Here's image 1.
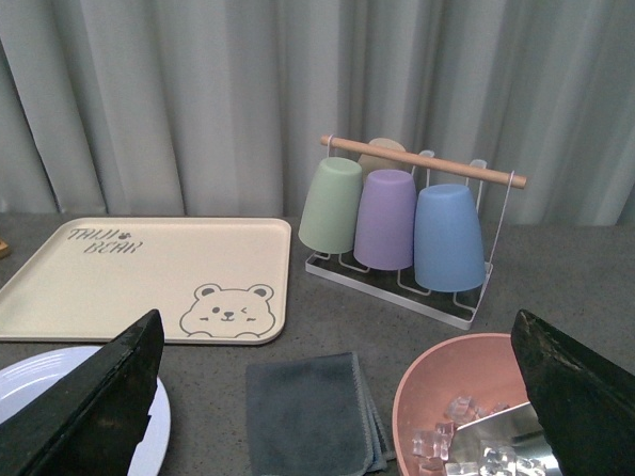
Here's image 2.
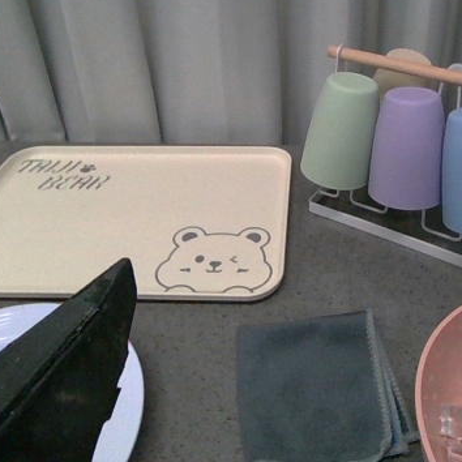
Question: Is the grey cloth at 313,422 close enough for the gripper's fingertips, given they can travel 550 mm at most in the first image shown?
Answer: Yes.

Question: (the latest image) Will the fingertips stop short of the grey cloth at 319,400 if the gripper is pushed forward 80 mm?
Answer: Yes.

